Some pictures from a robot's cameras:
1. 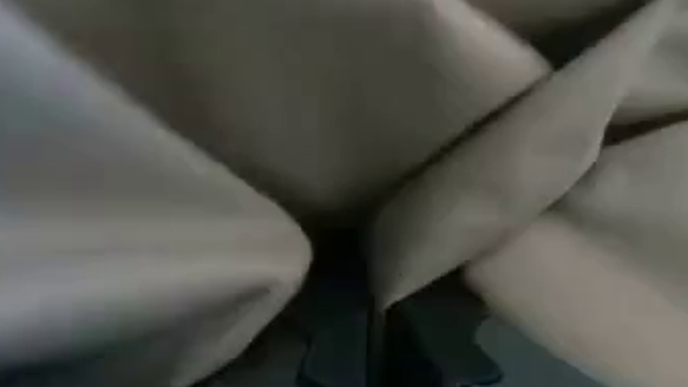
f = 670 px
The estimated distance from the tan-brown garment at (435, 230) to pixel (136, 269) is 1.6 in.
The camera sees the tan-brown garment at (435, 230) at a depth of 3.6 in.
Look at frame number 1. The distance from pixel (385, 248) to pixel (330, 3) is 1.3 in.
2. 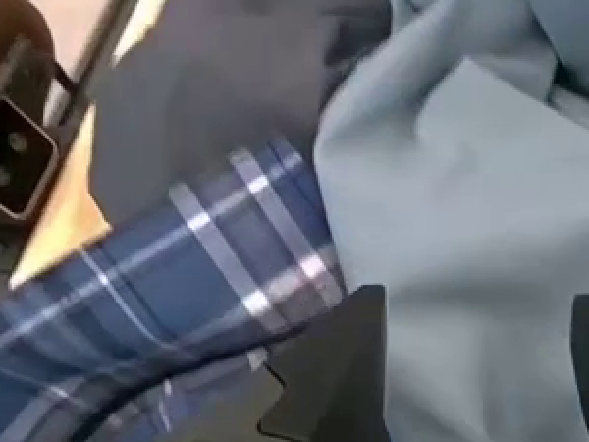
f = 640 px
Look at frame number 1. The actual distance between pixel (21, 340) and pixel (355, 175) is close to 2.0 in.
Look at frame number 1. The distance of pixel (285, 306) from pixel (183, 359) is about 0.5 in.
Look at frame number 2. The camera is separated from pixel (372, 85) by 7.2 in.
